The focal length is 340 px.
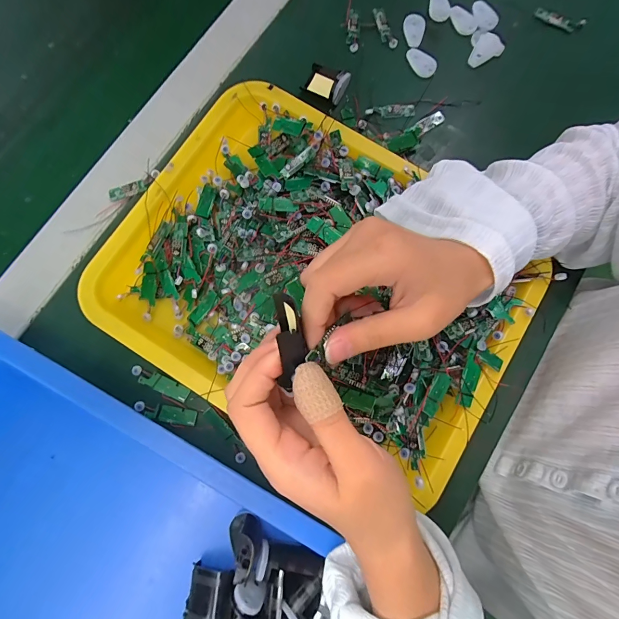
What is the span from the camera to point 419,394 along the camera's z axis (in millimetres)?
267

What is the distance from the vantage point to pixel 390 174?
303 mm

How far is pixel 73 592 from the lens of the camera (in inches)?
14.10

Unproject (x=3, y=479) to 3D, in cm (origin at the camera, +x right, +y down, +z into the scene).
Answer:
(-31.5, 17.5, 35.5)

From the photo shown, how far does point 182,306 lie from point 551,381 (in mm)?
308

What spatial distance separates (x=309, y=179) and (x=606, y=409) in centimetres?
26.8

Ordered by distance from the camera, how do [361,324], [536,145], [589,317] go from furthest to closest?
[536,145] → [589,317] → [361,324]

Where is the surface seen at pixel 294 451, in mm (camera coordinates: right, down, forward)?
(-7, 64, 155)

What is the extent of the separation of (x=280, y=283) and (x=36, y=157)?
291 mm

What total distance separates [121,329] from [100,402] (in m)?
0.057

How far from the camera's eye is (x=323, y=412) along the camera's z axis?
158mm

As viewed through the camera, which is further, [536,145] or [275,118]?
[536,145]

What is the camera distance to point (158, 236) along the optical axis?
301mm

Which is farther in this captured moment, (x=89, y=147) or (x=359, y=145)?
(x=89, y=147)

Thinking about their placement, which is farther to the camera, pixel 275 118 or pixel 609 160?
pixel 275 118

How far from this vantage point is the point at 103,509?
40.4 centimetres

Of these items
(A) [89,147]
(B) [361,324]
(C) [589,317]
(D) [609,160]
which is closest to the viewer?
(B) [361,324]

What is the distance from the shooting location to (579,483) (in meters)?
0.212

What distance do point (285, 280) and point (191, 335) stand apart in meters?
0.094

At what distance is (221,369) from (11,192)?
0.280 metres

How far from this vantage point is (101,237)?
1.050 feet

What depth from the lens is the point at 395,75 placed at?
0.357 meters

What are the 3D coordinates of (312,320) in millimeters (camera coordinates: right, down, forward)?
(1, 5, 164)
